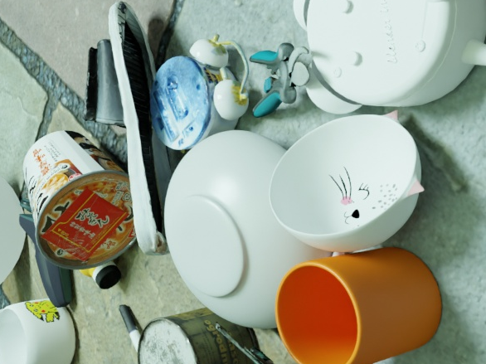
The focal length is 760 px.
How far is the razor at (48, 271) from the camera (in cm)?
94.5
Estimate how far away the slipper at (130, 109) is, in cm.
76.4
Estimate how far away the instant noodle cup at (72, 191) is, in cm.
83.9
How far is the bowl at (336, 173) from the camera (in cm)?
56.8
